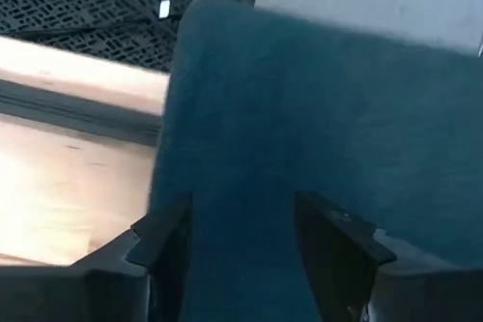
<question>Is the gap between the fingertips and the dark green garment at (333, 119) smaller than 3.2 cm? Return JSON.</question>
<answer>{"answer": false}</answer>
